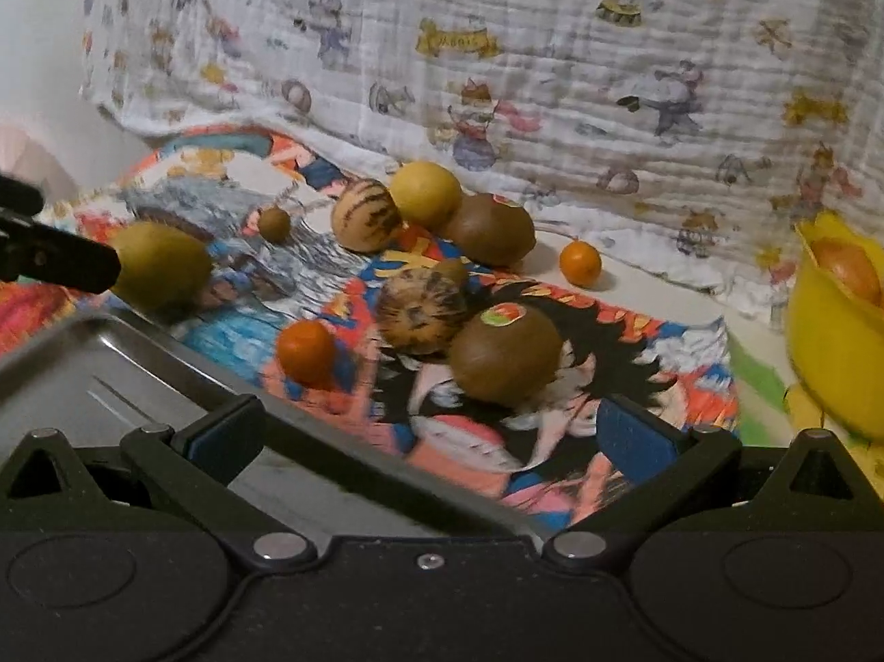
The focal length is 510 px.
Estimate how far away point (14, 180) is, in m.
0.195
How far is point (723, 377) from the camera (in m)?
0.275
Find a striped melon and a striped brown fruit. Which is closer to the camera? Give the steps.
Striped melon: at (368, 214), depth ≈ 35.8 cm
Striped brown fruit: at (422, 310), depth ≈ 28.1 cm
Comparison: 28.1 < 35.8
Answer: striped brown fruit
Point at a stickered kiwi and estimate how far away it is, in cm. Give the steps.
Pixel: (504, 355)
Endpoints: (473, 400), (540, 311)
Size in the image = √((540 - 473)² + (400 - 311)²) = 111 px
Actual size ≈ 6.0 cm
Depth = focal length × actual size / size in the image = 510 × 6.0 / 111 = 27.6 cm
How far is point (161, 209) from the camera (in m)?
0.382
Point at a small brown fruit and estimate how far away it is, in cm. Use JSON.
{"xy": [273, 223], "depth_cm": 37.2}
